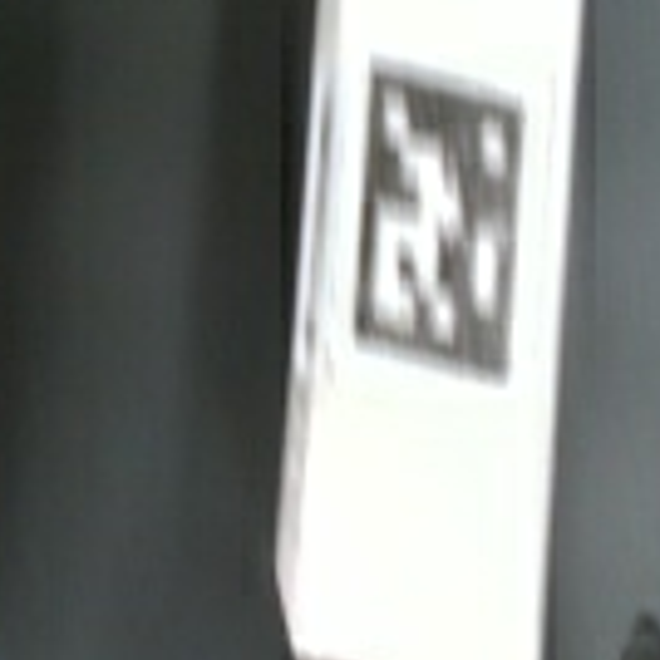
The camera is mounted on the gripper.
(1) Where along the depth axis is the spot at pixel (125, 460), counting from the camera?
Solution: 4.8 inches
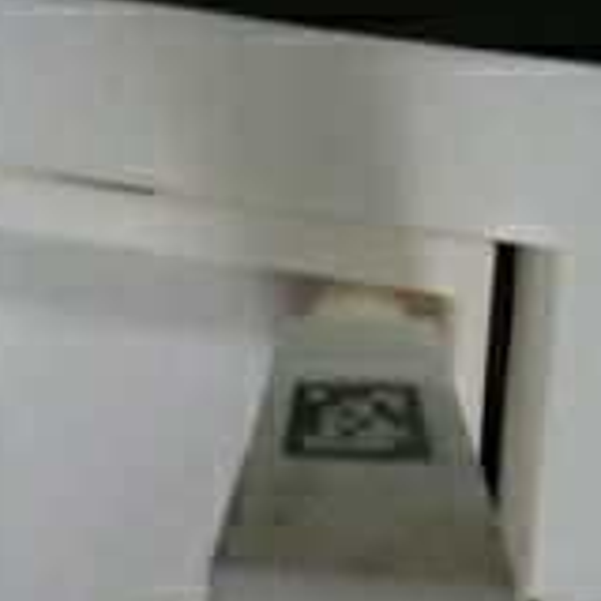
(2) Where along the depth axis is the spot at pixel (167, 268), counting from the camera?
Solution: 6.0 inches
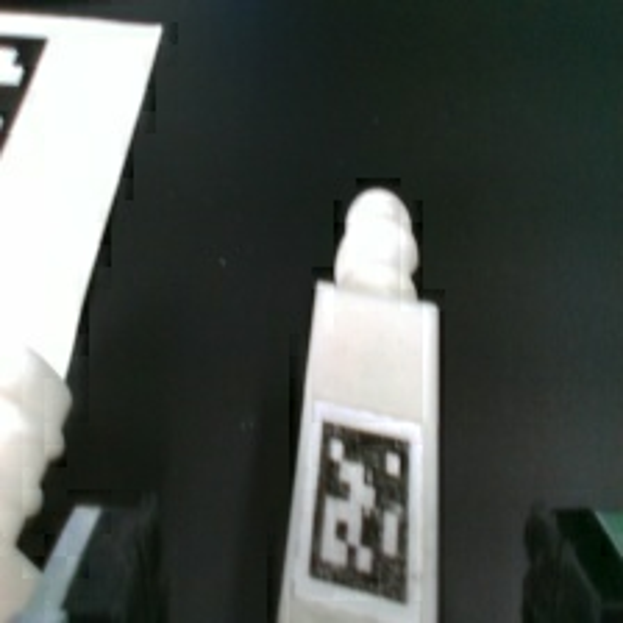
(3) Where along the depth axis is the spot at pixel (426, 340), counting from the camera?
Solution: 4.1 inches
